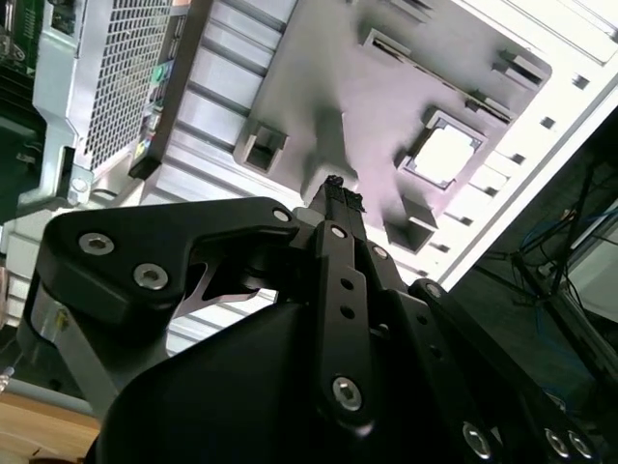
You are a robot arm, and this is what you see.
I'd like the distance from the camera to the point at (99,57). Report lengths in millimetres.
198
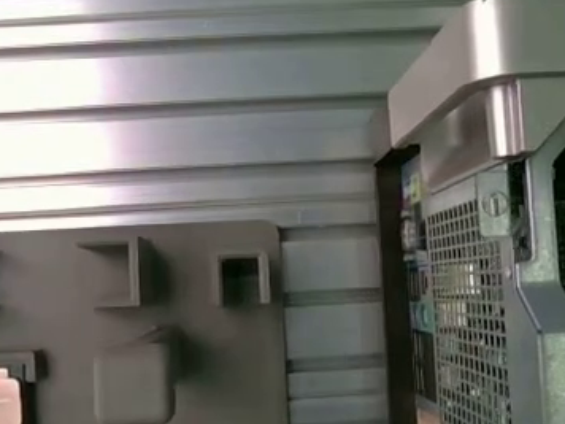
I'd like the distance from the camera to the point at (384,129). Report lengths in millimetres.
353
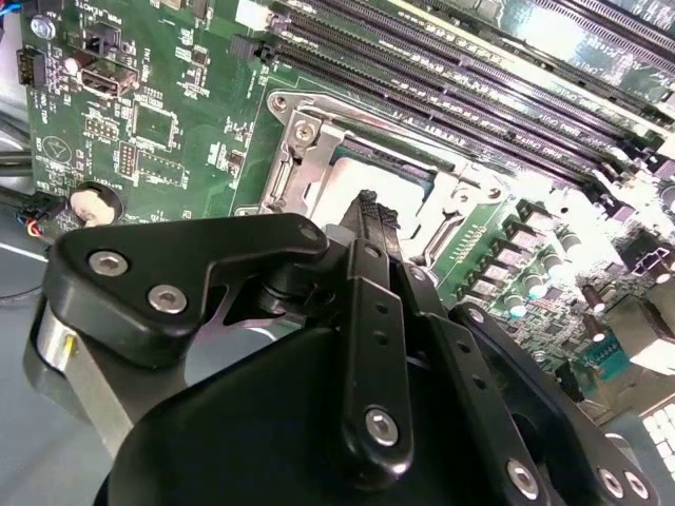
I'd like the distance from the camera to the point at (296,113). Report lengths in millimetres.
156
